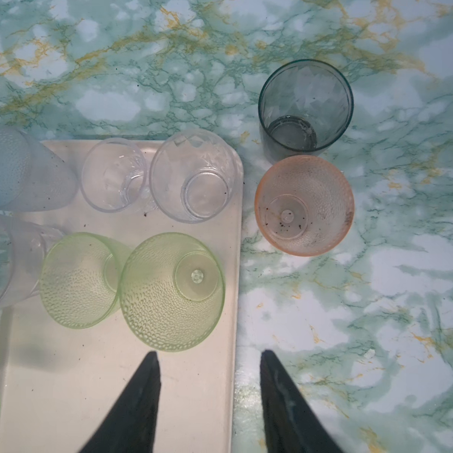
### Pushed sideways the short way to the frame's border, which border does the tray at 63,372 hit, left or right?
left

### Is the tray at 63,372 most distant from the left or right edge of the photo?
right

